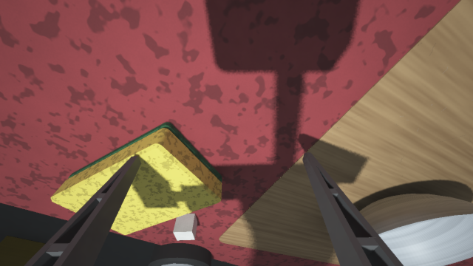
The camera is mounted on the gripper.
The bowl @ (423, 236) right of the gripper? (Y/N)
Y
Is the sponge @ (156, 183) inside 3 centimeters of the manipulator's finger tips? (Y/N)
N
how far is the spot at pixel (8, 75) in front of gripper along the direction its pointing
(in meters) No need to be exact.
That'd be 0.03 meters.
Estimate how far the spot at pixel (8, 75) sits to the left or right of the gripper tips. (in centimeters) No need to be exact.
Should be 12 centimeters left.
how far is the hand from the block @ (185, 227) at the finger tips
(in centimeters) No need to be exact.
Looks like 13 centimeters.
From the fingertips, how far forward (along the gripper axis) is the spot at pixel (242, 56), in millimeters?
Estimated 28 millimeters.
